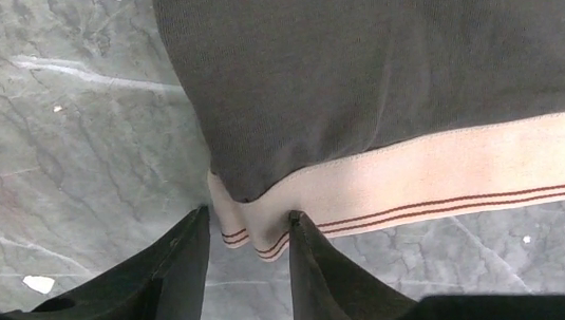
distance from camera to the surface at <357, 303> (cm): 7
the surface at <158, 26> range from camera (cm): 11
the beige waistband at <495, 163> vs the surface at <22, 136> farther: beige waistband at <495, 163>
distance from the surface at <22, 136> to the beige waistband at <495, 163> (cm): 14
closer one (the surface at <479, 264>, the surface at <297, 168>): surface at <297, 168>
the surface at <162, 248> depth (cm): 10
